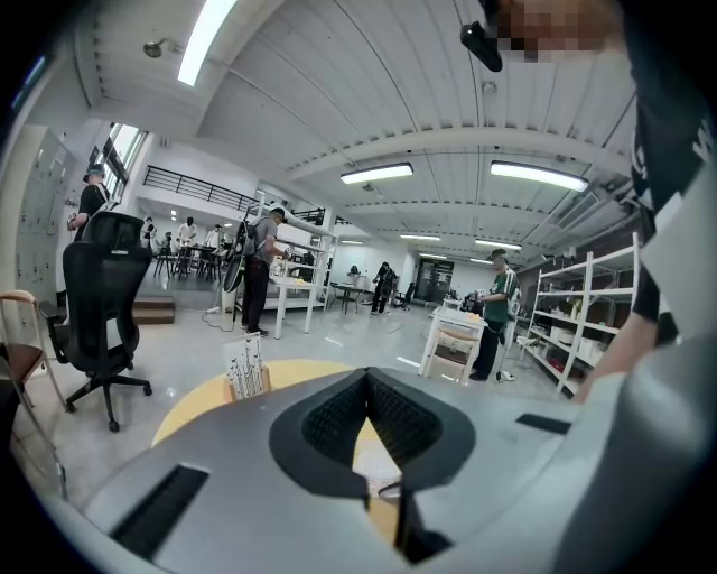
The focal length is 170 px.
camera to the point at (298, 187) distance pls roughly 3.31 m
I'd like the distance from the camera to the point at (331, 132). roughly 1.86 m
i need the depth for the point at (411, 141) roughly 1.66 m
